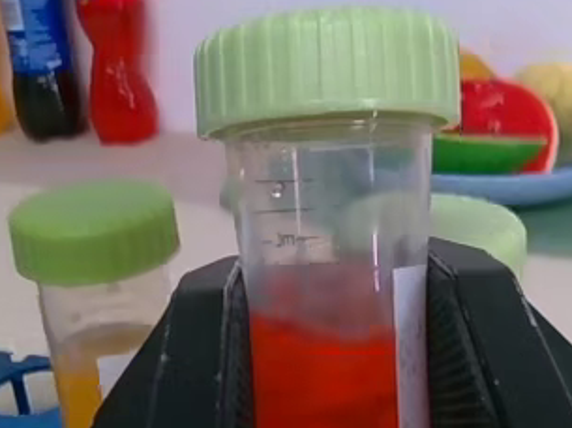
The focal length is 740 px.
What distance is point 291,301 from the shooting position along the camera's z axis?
0.088 meters

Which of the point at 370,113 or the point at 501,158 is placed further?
the point at 501,158

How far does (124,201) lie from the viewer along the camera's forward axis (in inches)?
6.26

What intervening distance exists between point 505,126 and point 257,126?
42.1 centimetres

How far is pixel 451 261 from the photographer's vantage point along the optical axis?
93 mm

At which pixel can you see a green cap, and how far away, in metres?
(329, 68), 0.081 metres

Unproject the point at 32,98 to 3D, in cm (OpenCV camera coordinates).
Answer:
(-24.9, -11.3, 73.3)

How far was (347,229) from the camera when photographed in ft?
0.282

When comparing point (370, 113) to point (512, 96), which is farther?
point (512, 96)

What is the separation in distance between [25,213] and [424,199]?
9.6 cm

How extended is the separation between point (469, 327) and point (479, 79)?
48.3cm

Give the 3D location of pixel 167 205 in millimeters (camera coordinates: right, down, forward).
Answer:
(-25, -2, 157)

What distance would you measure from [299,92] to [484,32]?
550 mm

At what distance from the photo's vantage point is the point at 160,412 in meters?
0.069

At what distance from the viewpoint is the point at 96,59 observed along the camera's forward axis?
707 millimetres

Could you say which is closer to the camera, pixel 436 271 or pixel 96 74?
pixel 436 271

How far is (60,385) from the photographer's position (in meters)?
0.159

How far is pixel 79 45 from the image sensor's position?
2.462 ft
